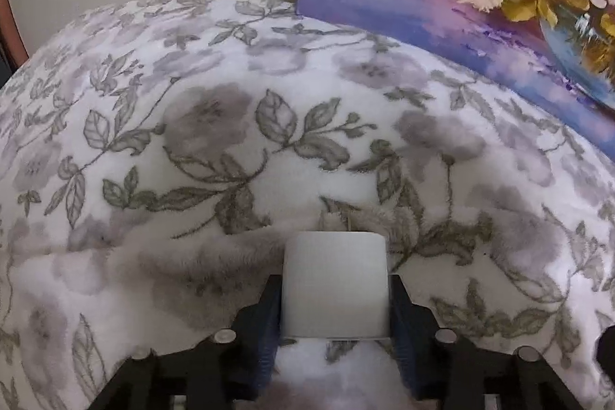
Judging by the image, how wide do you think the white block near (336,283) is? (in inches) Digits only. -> 1.6
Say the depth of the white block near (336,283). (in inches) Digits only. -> 4.2
